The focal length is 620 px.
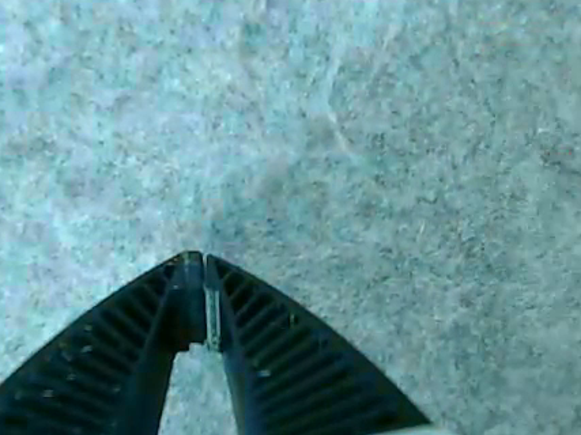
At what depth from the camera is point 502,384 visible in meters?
0.150

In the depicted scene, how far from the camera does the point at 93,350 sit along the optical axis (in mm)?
97

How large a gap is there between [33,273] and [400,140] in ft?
0.279

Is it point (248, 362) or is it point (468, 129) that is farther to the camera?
point (468, 129)

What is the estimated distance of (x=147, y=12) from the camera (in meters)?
0.126

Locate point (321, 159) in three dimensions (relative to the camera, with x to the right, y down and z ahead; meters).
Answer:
(0.007, -0.013, 0.136)

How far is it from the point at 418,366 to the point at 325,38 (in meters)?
0.076

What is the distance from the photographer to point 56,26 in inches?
4.87

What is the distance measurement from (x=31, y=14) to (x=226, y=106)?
0.045 meters

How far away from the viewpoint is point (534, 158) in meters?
0.143

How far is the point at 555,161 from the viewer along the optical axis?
0.144 meters

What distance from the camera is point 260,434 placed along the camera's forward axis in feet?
0.284

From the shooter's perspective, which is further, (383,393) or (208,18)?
(208,18)

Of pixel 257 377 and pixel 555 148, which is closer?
pixel 257 377

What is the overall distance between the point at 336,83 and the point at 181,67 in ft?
0.111

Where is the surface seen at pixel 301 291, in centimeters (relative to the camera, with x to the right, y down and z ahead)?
(0.2, 1.6, 14.0)

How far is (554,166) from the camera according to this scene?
0.144 meters

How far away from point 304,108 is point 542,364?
0.080 meters

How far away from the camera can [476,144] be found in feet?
0.463

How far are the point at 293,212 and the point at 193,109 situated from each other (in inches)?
1.24

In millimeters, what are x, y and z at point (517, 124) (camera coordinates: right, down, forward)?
(50, -21, 142)
